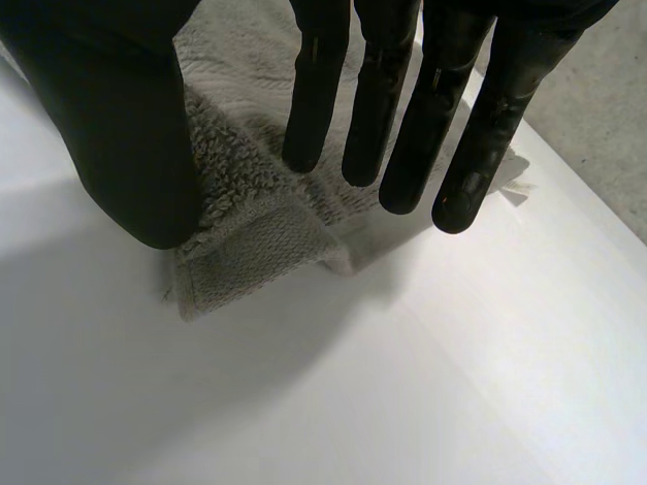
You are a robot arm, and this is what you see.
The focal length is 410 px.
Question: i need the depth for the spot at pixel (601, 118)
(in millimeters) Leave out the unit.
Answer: 550

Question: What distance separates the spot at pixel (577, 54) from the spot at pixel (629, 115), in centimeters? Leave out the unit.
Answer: 10.6

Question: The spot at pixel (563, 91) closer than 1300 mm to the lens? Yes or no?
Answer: Yes

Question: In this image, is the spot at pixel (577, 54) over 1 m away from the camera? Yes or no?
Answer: No

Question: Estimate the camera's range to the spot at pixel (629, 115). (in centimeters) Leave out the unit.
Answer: 53.1

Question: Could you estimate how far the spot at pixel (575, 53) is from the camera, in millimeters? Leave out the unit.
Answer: 542

